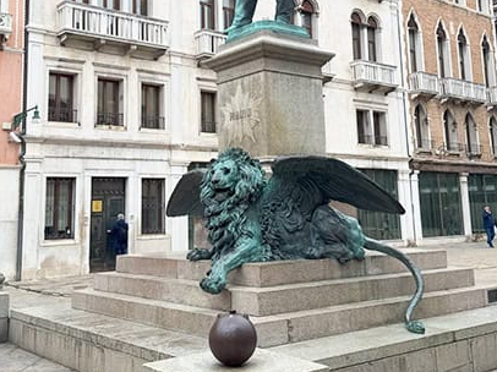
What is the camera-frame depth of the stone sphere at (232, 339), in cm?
354.9
